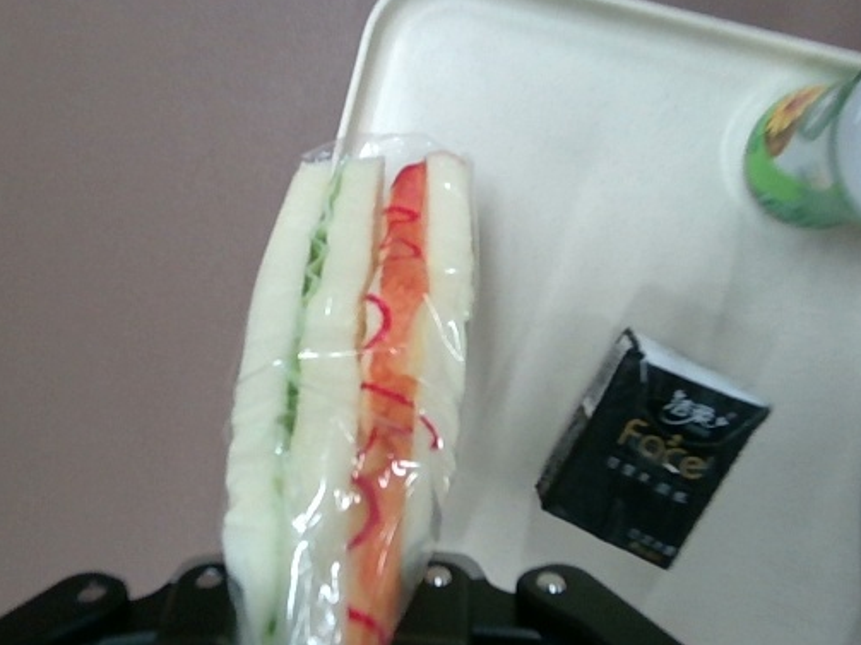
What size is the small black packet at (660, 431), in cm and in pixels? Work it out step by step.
Physical span ≈ 7.2 cm
Edges: (597, 537), (699, 367)
Span in pixels = √((699 - 597)² + (537 - 367)²) = 198 px
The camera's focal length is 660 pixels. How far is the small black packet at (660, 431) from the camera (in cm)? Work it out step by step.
Distance from the camera = focal length · physical span / span in pixels = 660 · 7.2 / 198 = 24.0 cm
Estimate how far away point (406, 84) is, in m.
0.252
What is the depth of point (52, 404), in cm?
29.4
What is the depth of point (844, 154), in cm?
17.4
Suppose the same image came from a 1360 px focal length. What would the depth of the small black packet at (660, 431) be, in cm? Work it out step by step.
Distance from the camera = focal length · physical span / span in pixels = 1360 · 7.2 / 198 = 49.5 cm
